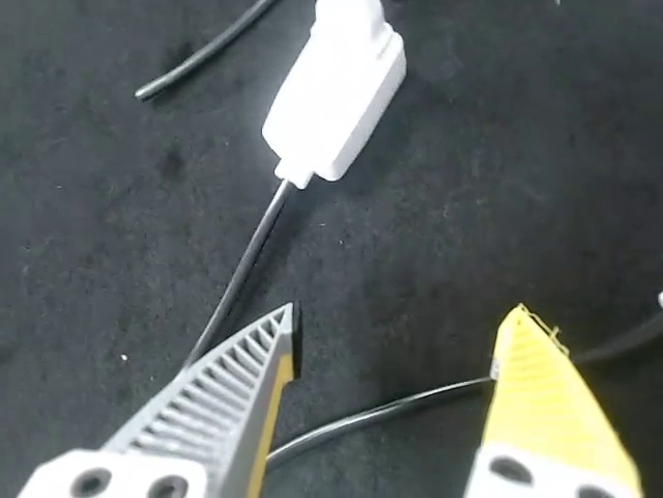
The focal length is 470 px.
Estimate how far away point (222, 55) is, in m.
0.188
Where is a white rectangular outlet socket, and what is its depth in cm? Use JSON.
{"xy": [337, 87], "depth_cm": 14.6}
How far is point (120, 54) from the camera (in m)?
0.203
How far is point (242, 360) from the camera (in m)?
0.103
